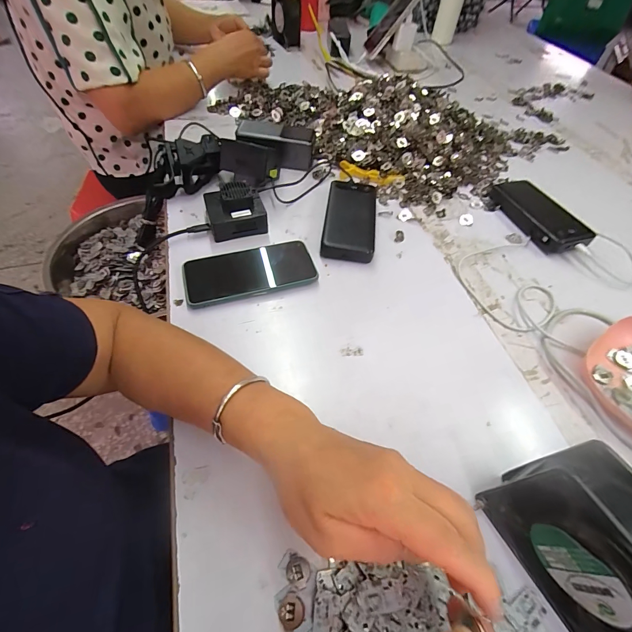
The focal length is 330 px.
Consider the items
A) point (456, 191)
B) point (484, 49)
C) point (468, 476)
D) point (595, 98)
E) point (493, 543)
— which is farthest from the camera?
point (484, 49)

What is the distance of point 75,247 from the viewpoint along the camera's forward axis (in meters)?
0.740

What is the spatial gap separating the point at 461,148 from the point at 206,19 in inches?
28.54

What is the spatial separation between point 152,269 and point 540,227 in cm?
73.2

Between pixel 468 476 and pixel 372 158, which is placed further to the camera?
pixel 372 158

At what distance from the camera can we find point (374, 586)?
0.754 feet

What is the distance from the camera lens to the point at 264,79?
752mm

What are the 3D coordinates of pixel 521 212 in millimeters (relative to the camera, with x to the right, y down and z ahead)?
(320, -161, 514)

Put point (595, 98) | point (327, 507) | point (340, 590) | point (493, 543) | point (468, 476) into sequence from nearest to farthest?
point (327, 507), point (340, 590), point (493, 543), point (468, 476), point (595, 98)

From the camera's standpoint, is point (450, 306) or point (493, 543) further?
point (450, 306)

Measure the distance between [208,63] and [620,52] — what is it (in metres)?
1.798

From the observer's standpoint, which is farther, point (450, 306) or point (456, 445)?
point (450, 306)

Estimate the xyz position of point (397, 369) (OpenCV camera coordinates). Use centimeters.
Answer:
(9.0, 5.9, 36.5)

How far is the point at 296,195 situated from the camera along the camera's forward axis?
0.528 metres

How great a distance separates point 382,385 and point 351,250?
18.5cm

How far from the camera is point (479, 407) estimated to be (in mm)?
342

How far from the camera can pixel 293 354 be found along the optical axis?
0.367m

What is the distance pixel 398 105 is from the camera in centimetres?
60.4

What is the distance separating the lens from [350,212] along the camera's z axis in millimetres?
477

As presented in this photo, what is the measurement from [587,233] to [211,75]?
0.849 m

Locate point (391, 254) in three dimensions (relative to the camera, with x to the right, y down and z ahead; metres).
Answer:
(0.107, -0.088, 0.473)

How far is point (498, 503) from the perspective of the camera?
0.271 m

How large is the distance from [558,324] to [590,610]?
29.2cm
